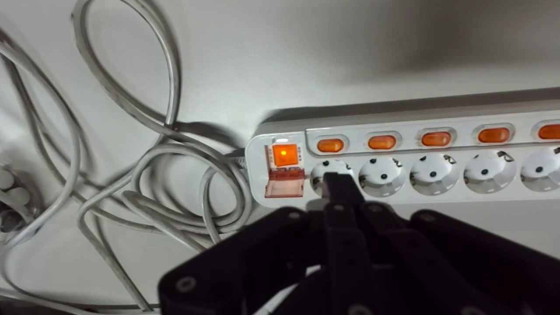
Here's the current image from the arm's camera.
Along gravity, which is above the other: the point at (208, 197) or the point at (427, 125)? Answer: point at (427, 125)
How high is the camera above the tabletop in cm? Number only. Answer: 29.4
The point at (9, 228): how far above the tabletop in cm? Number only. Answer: 3.8
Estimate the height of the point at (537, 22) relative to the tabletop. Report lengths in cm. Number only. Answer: 0.0
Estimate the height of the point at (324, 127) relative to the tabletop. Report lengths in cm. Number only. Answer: 3.7
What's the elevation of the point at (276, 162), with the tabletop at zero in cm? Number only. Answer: 3.8
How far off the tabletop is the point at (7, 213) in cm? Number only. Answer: 3.3
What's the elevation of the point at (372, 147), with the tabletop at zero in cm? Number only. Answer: 3.8
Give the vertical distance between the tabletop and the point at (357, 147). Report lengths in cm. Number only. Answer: 3.8
